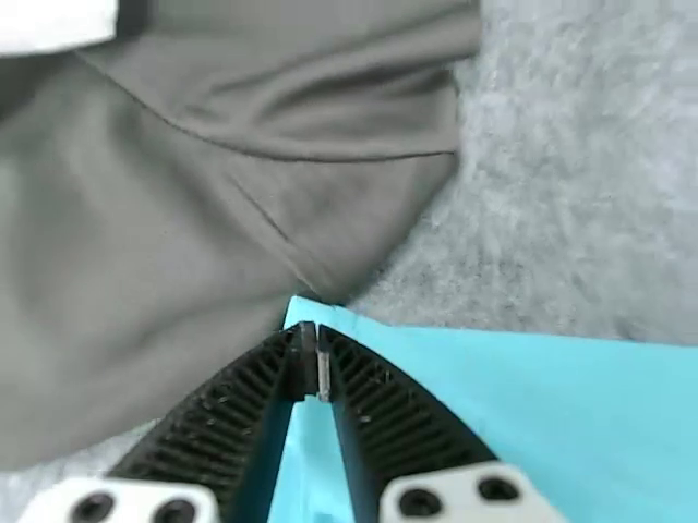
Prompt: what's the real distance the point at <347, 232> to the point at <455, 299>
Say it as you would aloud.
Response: Four centimetres

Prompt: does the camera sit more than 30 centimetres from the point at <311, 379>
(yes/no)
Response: No

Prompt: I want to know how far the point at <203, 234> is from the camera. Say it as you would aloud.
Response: Sixteen centimetres

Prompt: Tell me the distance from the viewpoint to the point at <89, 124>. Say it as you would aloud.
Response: Fifteen centimetres

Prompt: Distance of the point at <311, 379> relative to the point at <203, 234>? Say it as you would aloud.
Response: Six centimetres

